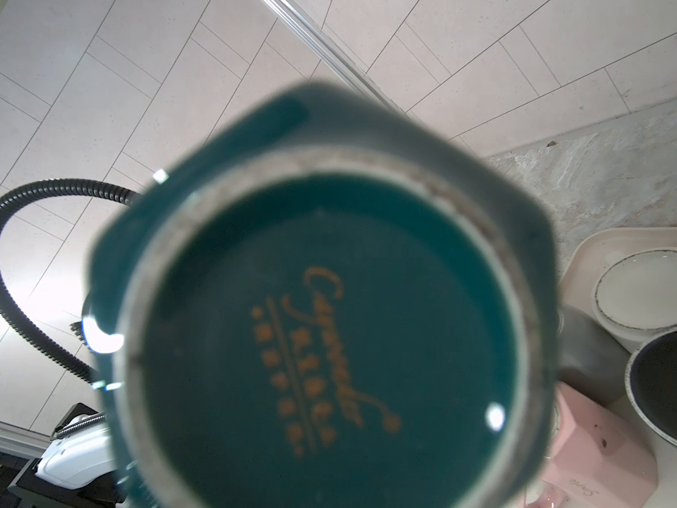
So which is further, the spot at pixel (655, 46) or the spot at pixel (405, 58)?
The spot at pixel (405, 58).
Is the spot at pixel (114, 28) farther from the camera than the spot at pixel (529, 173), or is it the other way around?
The spot at pixel (114, 28).
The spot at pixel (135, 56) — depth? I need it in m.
About 0.634m.
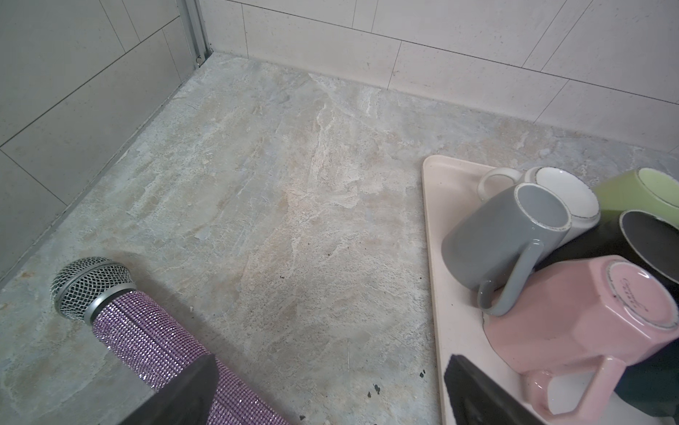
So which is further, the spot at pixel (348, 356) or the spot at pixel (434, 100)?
The spot at pixel (434, 100).
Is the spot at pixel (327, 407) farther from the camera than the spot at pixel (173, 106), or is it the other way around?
The spot at pixel (173, 106).
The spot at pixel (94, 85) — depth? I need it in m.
About 0.332m.
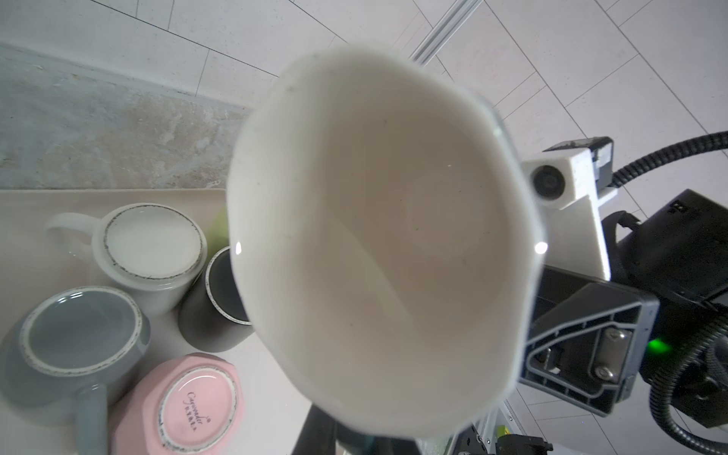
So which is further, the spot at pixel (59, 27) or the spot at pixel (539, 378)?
The spot at pixel (59, 27).
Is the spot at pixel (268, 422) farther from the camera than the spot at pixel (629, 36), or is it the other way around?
The spot at pixel (629, 36).
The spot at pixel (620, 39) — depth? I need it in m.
About 0.480m.
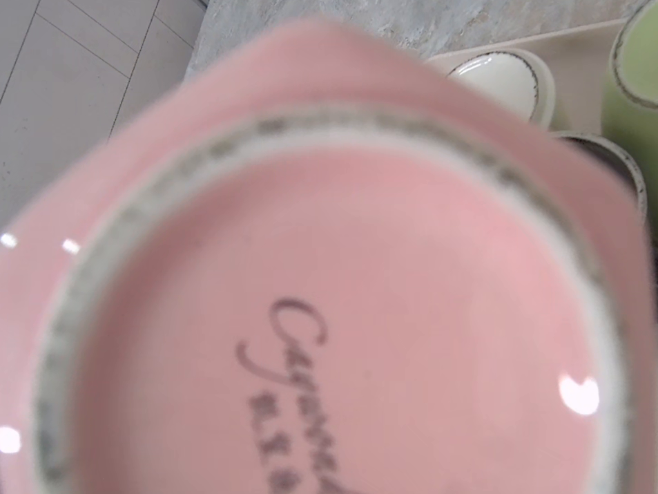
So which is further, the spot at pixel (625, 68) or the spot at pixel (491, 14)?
The spot at pixel (491, 14).
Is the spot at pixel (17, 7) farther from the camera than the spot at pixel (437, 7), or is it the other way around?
The spot at pixel (17, 7).
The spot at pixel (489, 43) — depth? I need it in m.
About 0.383m.
